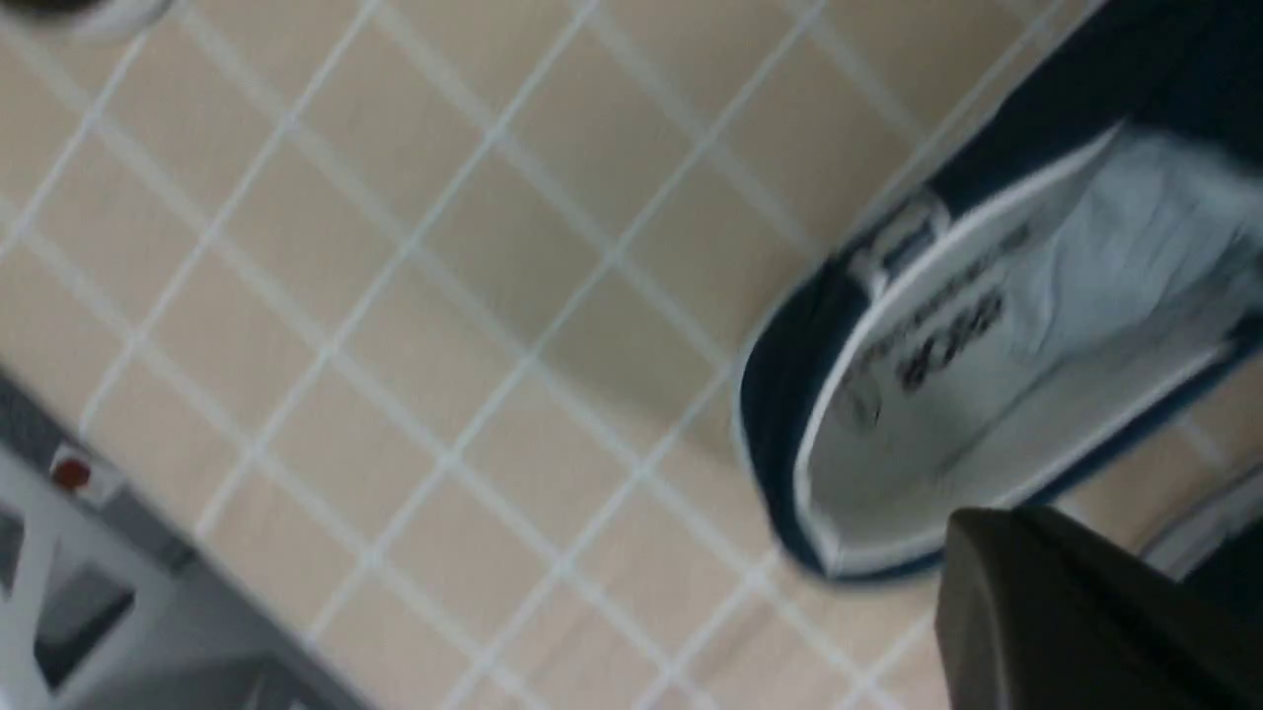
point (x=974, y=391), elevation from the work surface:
3 centimetres
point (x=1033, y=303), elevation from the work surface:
3 centimetres
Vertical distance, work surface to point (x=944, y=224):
7 centimetres
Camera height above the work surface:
27 centimetres
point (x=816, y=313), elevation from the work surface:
7 centimetres
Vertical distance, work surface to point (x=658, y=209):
0 centimetres
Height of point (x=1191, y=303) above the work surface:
5 centimetres
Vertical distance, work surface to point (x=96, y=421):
0 centimetres
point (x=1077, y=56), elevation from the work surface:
5 centimetres
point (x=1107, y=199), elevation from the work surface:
4 centimetres
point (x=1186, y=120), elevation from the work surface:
6 centimetres
